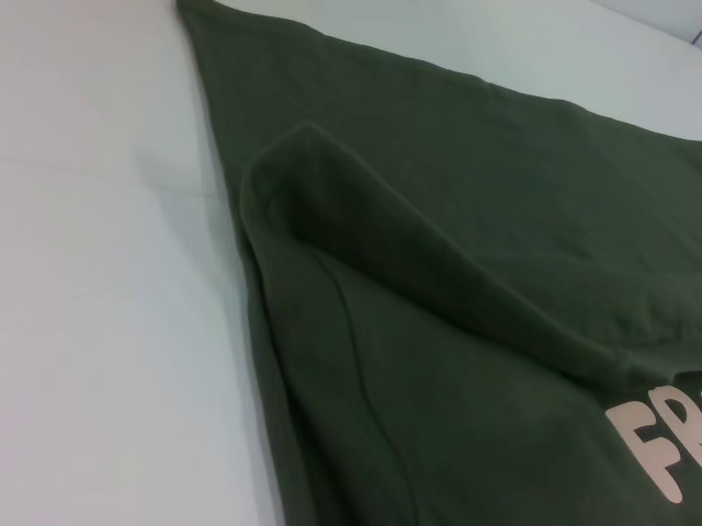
**From where this photo was taken, how far away is point column 613, row 493? I need it in cm.**
Its depth is about 26.5 cm.

**What distance separates point column 423, row 158 from the camera? I need it in cm.**
That's 41.0 cm.

**How far is point column 38, row 379 away from point column 154, row 158? I need it in cm.**
It comes to 13.0 cm.

**Distance of point column 422, row 406 from camera < 50 cm?**
Yes.

**Point column 63, row 453: more than 34 cm from the lens or not?**
No.

**Does point column 104, row 472 lie beyond 40 cm of the camera?**
No.

**What's the distance from my viewpoint to point column 154, row 158? I need it in cm.**
About 30.5 cm.

**Calculate the distance from point column 104, row 472 to point column 613, row 493. I need it in cm.**
Somewhere around 19.1 cm.

